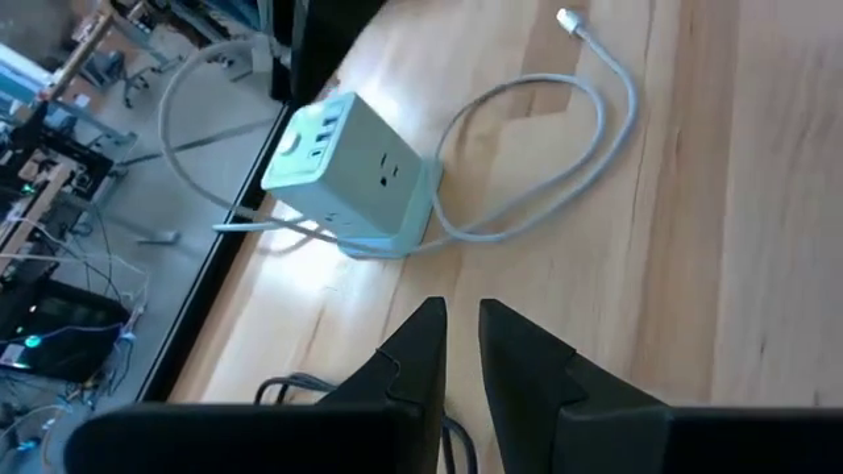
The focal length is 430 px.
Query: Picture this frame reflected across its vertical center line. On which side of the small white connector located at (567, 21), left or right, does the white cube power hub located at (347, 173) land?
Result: right
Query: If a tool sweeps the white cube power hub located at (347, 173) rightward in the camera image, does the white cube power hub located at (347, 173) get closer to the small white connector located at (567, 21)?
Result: yes
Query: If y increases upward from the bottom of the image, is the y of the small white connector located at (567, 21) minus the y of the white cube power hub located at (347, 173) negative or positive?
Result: positive
